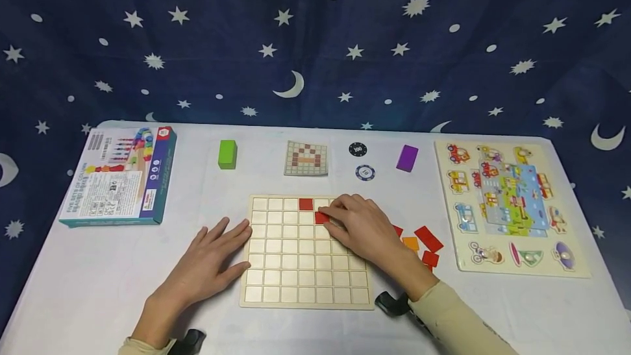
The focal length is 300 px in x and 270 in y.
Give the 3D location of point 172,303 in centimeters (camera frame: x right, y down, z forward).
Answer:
(-19.6, 19.3, 40.0)

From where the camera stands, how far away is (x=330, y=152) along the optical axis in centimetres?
65.3

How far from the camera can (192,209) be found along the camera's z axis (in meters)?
0.563

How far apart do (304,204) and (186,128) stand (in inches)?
13.03

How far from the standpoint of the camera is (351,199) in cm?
53.2

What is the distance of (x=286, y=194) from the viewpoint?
1.947ft

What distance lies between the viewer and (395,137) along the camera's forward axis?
68.1 centimetres

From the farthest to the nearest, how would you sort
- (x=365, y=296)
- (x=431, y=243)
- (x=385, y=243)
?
(x=431, y=243) > (x=365, y=296) > (x=385, y=243)

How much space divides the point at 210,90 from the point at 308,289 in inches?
17.38

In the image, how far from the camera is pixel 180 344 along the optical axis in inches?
16.17

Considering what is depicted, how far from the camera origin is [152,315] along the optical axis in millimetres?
392

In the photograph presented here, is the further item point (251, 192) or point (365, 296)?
point (251, 192)

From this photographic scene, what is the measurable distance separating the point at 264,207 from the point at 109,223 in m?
0.280

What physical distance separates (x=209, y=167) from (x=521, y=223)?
61.2 cm

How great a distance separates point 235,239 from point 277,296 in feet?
0.421

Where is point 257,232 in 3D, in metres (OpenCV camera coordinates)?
(-0.106, 0.114, 0.551)

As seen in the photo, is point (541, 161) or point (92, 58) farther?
point (541, 161)

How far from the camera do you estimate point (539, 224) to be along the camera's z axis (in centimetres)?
60.2

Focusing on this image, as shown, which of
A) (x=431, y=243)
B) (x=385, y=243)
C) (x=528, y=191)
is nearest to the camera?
(x=385, y=243)

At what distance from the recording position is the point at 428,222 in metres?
0.586

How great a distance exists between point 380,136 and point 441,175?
15.3cm

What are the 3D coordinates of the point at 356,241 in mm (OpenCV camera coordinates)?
(64, 113, 487)

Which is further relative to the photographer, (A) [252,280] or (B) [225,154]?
(B) [225,154]
